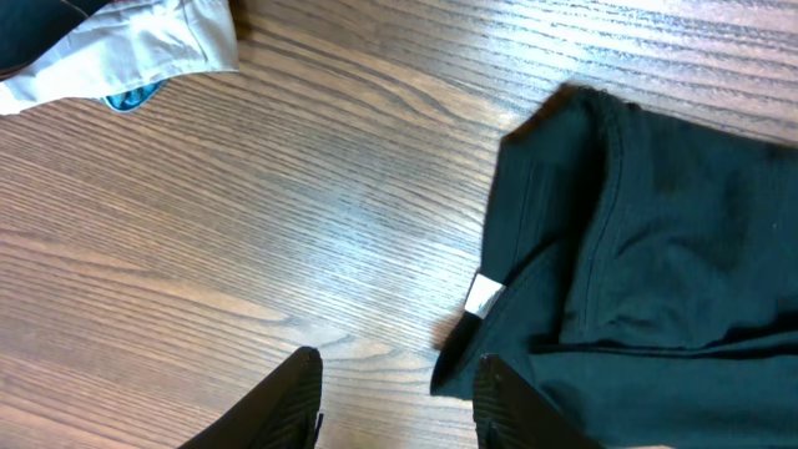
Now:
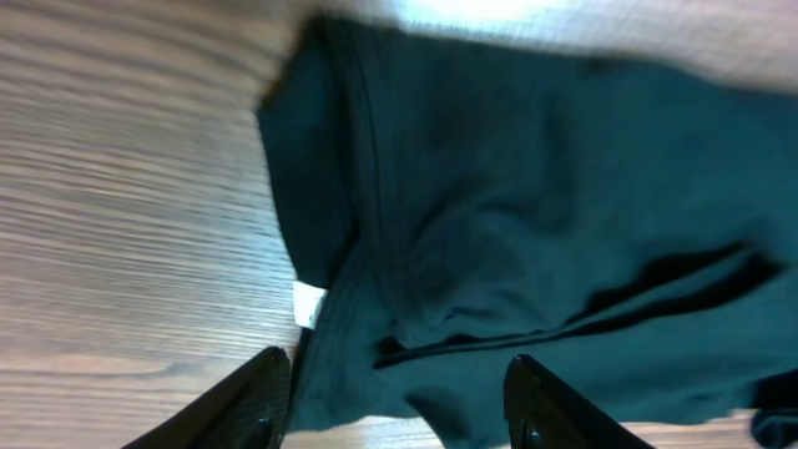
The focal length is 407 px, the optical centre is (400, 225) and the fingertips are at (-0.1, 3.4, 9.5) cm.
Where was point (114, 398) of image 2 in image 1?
[237, 335]
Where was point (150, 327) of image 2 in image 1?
[284, 283]
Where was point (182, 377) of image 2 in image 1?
[292, 329]
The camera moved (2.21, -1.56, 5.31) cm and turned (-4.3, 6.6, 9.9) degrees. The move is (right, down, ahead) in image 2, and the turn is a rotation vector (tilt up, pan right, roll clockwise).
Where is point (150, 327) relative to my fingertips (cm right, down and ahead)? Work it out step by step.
Same point in image 1: (284, 283)
Lens distortion: small
Without the rotation = (284, 283) rotated by (4.3, -6.6, -9.9) degrees = (243, 278)
Parallax in x = 243 - 150 = 93 px
Pixels from centre = 243 - 400 = -157 px
Depth = (focal length * move right - pixels from centre * move ahead) / parallax = (407 * 2.21 - (-157) * 5.31) / 93 = (899.47 - (-833.67)) / 93 = 1733.14 / 93 = 18.6 cm
Right of the camera ≈ -11.6 cm
Down from the camera ≈ 4.7 cm
From the fingertips = (right, down, depth) - fingertips = (-11.6, 4.7, 18.6) - (-0.1, 3.4, 9.5) = (-11.5, 1.3, 9.1) cm
Is that point where the fingertips would close? no
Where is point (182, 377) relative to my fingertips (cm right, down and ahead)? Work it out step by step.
Same point in image 1: (292, 329)
Lens distortion: small
Without the rotation = (292, 329) rotated by (4.3, -6.6, -9.9) degrees = (260, 321)
Parallax in x = 260 - 182 = 78 px
Pixels from centre = 260 - 400 = -140 px
Depth = (focal length * move right - pixels from centre * move ahead) / parallax = (407 * 2.21 - (-140) * 5.31) / 78 = (899.47 - (-743.4)) / 78 = 1642.87 / 78 = 21.1 cm
Right of the camera ≈ -11.5 cm
Down from the camera ≈ 7.9 cm
From the fingertips = (right, down, depth) - fingertips = (-11.5, 7.9, 21.1) - (-0.1, 3.4, 9.5) = (-11.4, 4.5, 11.6) cm
Is that point where the fingertips would close? no
